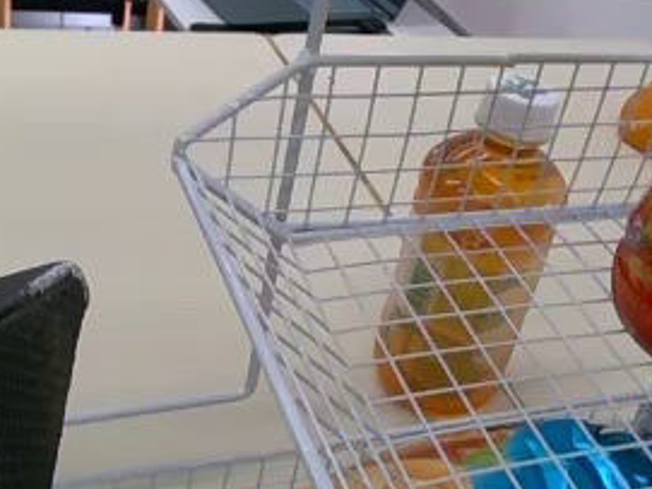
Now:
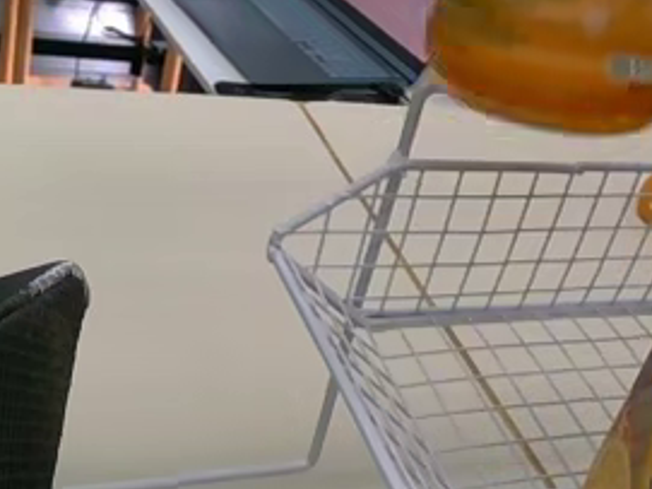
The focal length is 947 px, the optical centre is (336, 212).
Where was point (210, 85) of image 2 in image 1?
[185, 27]
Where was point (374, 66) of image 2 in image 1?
[354, 1]
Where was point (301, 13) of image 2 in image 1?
out of view
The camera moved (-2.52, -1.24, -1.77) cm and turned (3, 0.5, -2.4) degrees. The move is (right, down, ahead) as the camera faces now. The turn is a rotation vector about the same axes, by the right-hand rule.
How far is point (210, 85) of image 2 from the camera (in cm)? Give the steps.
In image 1: (185, 27)
Lens distortion: small
With the camera's turn undone = (185, 27) rotated by (-3, -0.5, 2.4) degrees = (185, 72)
Disparity in x = 185 − 210 = -25 px
Pixels from centre = 185 − 336 = -151 px
Depth = (focal length × move right − pixels from centre × move ahead) ÷ disparity = (947 × (-2.52) − (-151) × (-1.77)) ÷ (-25) = (-2386.44 − 267.27) ÷ (-25) = -2653.71 ÷ (-25) = 106.1 cm
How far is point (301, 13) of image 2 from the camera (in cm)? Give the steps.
In image 1: out of view, so can't triangulate
Depth ≈ 133.5 cm
